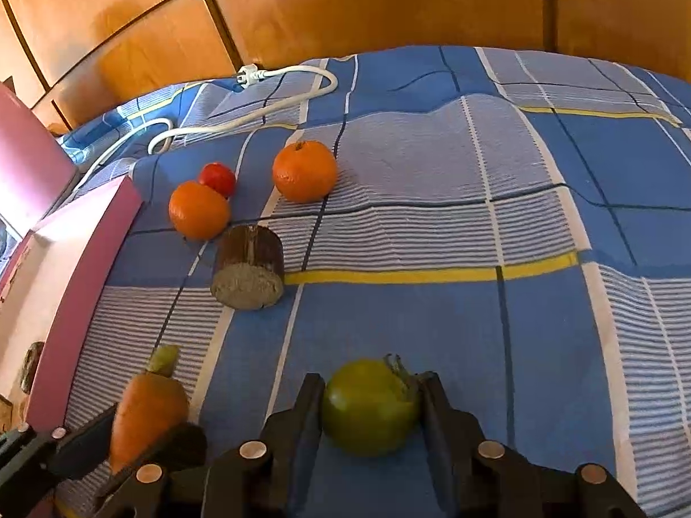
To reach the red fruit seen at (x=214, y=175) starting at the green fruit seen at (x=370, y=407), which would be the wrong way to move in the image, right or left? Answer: right
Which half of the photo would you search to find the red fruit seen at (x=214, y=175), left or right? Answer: left
